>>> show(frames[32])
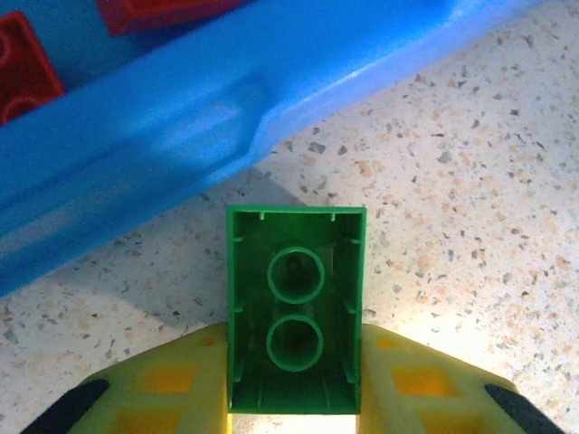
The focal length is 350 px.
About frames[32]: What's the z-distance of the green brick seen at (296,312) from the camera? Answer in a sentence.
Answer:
As far as I can tell, the green brick seen at (296,312) is 8.5cm from the camera.
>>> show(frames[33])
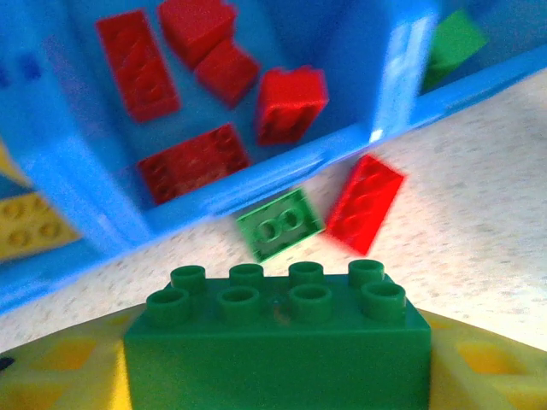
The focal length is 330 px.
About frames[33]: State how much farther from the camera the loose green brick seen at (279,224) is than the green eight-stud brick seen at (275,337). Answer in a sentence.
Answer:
The offset in depth of the loose green brick seen at (279,224) relative to the green eight-stud brick seen at (275,337) is 14.6cm.
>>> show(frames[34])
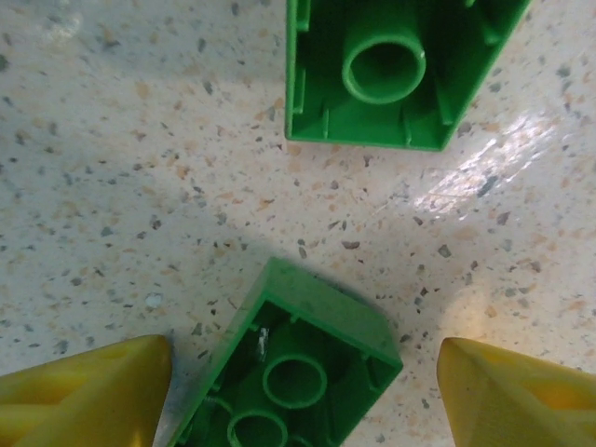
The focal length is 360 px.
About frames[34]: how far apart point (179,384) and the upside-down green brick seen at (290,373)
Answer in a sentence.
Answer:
Point (179,384) and the upside-down green brick seen at (290,373) sit about 3.8cm from each other.
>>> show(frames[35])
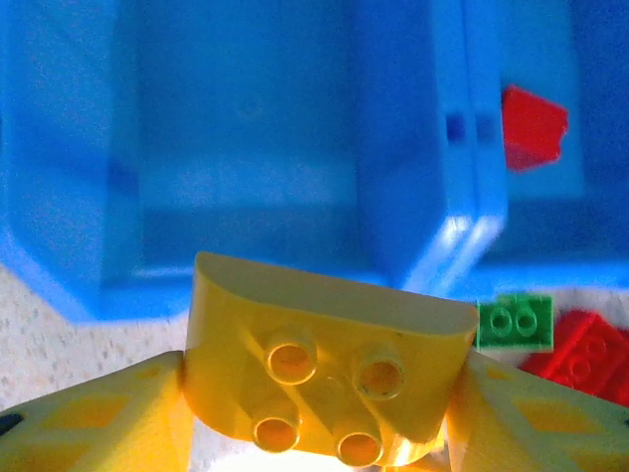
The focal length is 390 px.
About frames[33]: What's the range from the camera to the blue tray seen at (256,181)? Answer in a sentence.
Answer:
The blue tray seen at (256,181) has a depth from the camera of 17.6cm.
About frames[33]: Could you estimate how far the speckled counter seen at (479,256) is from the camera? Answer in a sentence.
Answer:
Measured from the camera, the speckled counter seen at (479,256) is 25.1cm away.
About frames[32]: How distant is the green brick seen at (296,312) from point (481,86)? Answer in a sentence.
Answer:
distance from point (481,86) to the green brick seen at (296,312) is roughly 9.0cm
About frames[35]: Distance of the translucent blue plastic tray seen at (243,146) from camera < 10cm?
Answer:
No.
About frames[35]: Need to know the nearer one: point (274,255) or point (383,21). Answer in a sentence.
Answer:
Between point (274,255) and point (383,21), the one that comes first in depth is point (383,21).
